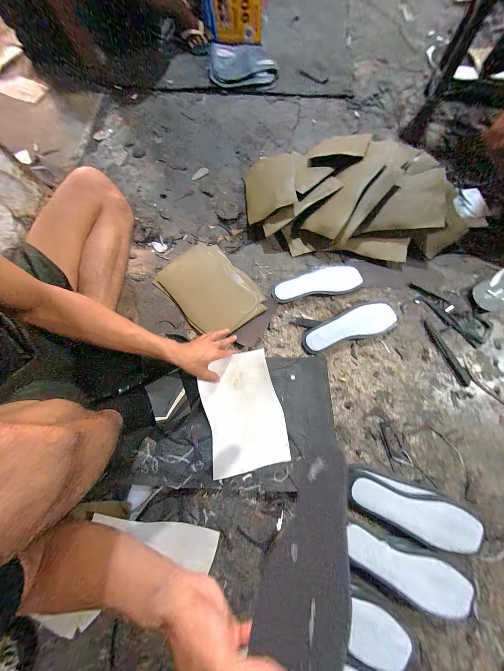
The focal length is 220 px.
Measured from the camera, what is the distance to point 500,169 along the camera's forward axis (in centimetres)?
65.4

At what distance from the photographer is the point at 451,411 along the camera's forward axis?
19.64 inches

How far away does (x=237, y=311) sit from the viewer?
592mm

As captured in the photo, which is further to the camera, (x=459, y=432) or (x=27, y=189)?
(x=27, y=189)

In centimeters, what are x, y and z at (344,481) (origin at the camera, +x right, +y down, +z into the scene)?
(19.3, 30.6, 45.0)

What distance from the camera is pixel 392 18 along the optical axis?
1124 mm

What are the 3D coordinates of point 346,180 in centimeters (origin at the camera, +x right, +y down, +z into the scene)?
(27.4, -45.0, 62.4)

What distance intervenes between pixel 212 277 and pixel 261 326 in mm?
206

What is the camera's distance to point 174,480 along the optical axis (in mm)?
476

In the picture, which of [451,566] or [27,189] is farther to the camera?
[27,189]

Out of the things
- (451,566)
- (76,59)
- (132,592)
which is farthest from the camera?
(76,59)

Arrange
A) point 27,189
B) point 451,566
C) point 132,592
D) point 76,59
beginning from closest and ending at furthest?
point 132,592, point 451,566, point 27,189, point 76,59

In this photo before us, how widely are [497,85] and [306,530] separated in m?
1.64

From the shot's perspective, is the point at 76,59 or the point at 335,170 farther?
the point at 76,59

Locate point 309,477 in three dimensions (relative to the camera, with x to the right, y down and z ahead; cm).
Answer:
(12.3, 30.3, 45.9)

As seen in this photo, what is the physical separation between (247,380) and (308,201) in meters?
0.57

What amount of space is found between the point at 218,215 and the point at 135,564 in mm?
875

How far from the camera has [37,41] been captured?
864 millimetres

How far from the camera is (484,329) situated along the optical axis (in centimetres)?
54.9

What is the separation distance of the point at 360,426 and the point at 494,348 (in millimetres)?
393

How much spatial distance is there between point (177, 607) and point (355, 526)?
361mm

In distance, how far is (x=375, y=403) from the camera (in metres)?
0.52

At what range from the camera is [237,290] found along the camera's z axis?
60.8 cm
